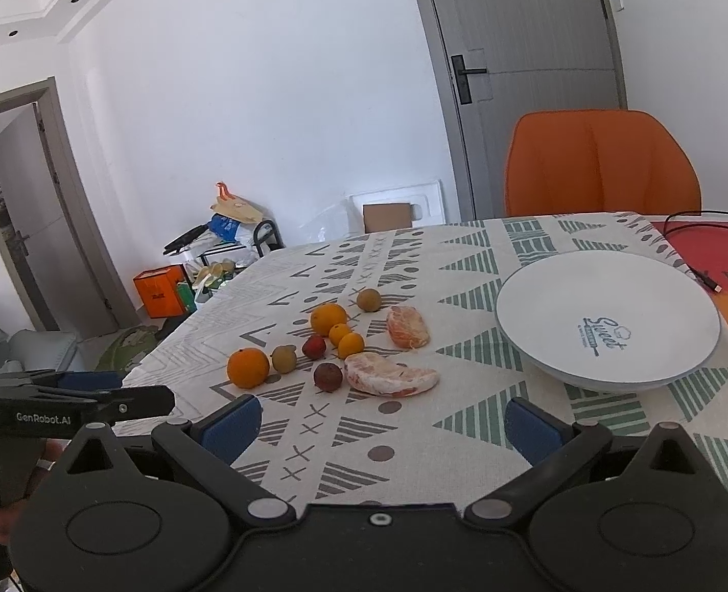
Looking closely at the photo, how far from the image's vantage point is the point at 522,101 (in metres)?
1.443

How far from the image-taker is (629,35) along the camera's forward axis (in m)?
1.005

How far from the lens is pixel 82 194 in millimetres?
2107

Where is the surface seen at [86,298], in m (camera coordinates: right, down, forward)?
(-2.281, 0.003, 2.516)

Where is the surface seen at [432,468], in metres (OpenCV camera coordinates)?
(0.044, 0.114, 0.231)

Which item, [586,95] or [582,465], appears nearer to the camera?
[582,465]

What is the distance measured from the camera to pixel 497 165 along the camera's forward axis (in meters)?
1.621

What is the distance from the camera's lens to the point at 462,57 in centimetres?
141.9

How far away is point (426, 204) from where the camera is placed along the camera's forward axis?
70.74 inches

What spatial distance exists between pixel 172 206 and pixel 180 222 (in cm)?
11.5

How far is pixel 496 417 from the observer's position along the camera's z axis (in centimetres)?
25.5

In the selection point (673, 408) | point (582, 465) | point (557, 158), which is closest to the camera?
point (582, 465)

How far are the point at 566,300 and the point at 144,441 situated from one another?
0.362 m

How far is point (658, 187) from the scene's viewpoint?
63.5cm

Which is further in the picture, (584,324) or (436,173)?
(436,173)

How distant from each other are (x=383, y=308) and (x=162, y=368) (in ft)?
0.958

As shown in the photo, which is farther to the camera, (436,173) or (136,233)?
(136,233)

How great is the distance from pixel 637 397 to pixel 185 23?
96.79 inches

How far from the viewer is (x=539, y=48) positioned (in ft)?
4.246

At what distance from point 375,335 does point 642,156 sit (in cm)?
75.8

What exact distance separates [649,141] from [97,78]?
9.914ft

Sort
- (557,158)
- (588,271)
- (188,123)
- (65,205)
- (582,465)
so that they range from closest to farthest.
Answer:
(582,465), (588,271), (557,158), (188,123), (65,205)

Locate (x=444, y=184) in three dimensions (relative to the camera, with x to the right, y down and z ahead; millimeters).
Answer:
(380, -534, 1747)
